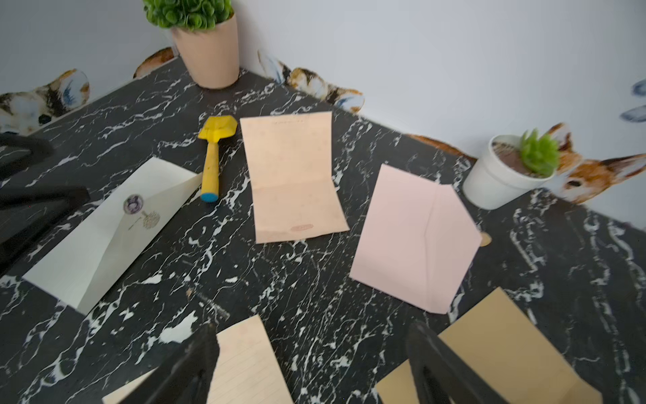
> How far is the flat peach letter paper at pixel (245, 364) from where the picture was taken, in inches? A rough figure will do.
~8 inches
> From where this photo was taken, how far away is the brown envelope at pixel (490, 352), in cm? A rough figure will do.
~27 centimeters
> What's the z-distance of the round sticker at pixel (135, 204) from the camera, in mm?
~283 millimeters
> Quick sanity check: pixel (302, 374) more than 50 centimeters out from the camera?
no
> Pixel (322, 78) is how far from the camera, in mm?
~525 millimeters
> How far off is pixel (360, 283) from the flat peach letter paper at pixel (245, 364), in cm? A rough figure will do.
~16 centimeters
